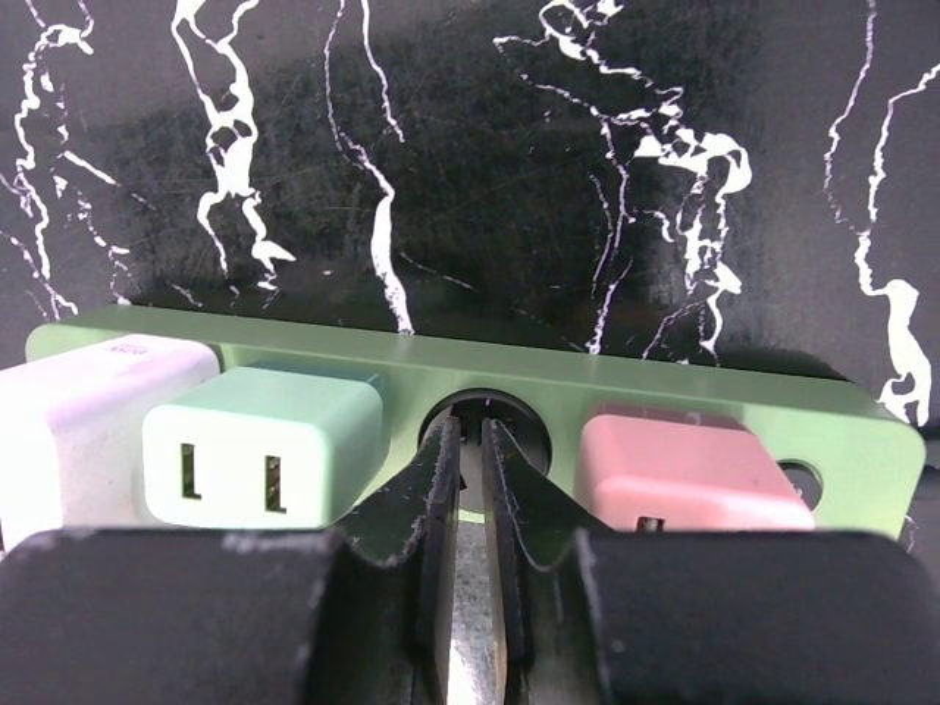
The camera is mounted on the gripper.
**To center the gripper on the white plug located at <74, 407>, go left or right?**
Easy: left.

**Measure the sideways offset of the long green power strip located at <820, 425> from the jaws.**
About 3.4 in right, I think.

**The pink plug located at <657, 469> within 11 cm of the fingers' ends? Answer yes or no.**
yes

